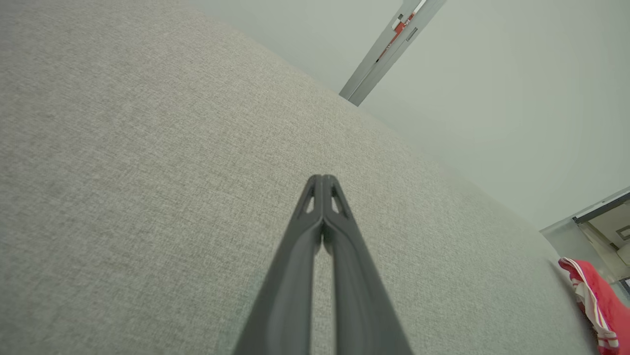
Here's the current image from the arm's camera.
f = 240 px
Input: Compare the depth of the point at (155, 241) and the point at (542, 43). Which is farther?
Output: point at (542, 43)
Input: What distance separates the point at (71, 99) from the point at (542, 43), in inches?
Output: 34.0
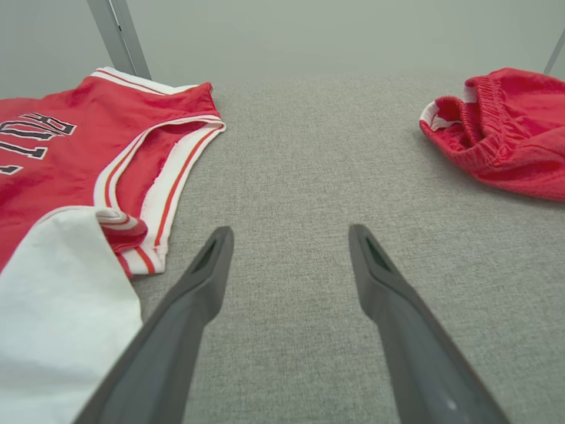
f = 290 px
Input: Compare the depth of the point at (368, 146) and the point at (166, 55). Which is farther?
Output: point at (166, 55)
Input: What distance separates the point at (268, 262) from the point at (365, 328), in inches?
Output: 2.5
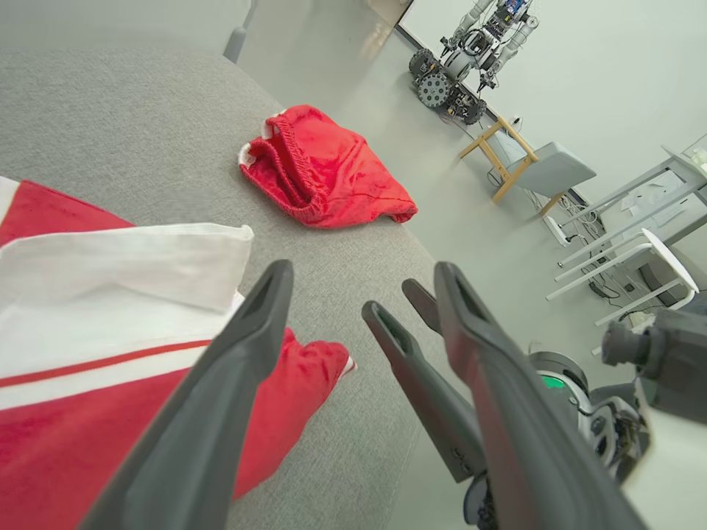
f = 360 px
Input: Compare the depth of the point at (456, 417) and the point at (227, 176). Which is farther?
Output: point at (227, 176)
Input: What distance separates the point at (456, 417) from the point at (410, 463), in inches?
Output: 6.0
